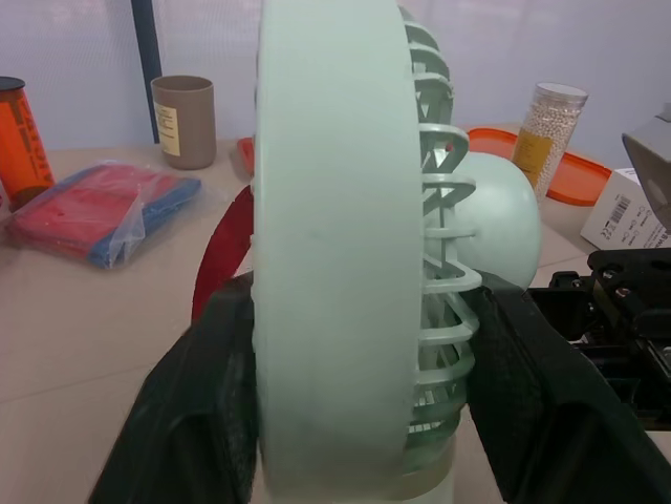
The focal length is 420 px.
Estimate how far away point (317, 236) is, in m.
0.06
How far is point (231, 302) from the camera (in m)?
0.07
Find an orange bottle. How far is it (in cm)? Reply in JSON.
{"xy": [26, 177], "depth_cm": 42.3}
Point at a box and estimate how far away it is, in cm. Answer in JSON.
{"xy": [623, 221], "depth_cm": 48.2}
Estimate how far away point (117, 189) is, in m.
0.44
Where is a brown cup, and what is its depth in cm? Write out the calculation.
Position in the image: (196, 125)
Endpoints: (157, 124), (214, 121)
Apparent size = sqrt((214 - 157)^2 + (124 - 121)^2) = 57 px
True size: about 7.2 cm
Depth = focal length * true size / apparent size = 420 * 7.2 / 57 = 53.1 cm
